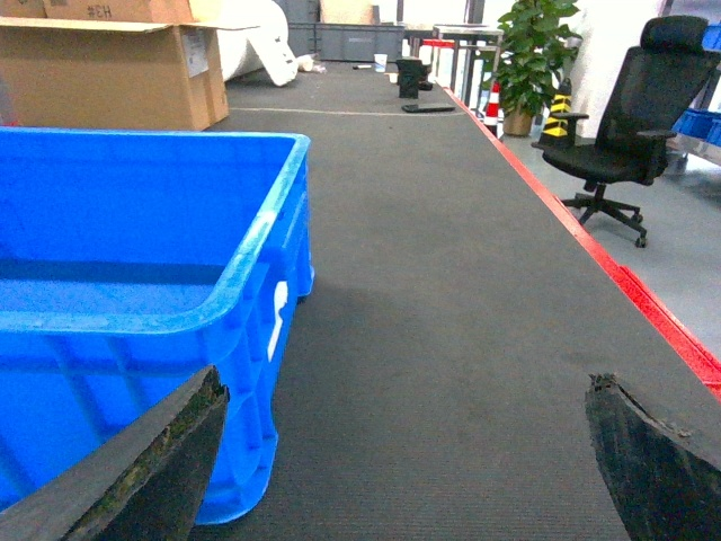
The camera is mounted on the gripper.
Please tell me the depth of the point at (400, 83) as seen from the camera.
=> About 1.632 m from the camera.
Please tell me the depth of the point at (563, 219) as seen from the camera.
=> About 0.735 m from the camera.
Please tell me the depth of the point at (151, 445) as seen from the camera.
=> About 0.074 m from the camera.
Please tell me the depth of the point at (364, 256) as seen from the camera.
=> About 0.607 m from the camera.
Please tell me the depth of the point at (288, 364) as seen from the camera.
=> About 0.414 m from the camera.
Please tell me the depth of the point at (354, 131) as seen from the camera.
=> About 1.189 m from the camera.
